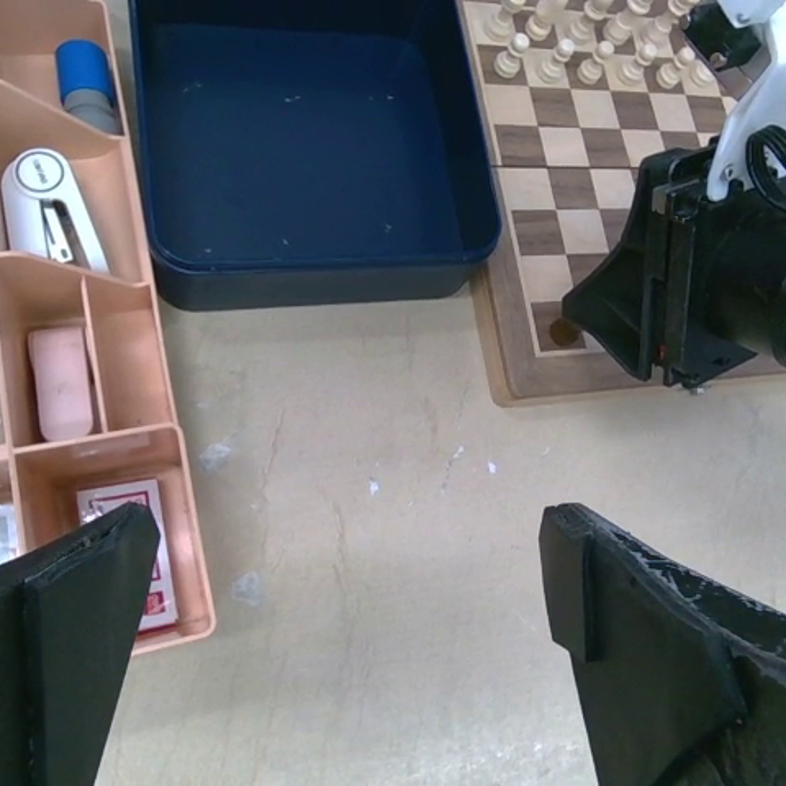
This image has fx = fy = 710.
- What's the approach-axis offset to the board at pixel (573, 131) from the fingertips in metres? Just the number.
= 0.350
- how far left or right do the fingers have to go to be in line with the board
(Unit: metres) Just the number. Count right as positive.
= 0.124
- How far must you still advance to be level with the stapler in metres? Just the number.
= 0.193
- Which way to the stapler from the tool tip, left or right?
= left
- Along the line the hand is pointing, how far ahead of the fingertips does the blue tray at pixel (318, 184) lie in metres? Just the number.
= 0.297
- Is the blue tray on the gripper's right or left side?
= left
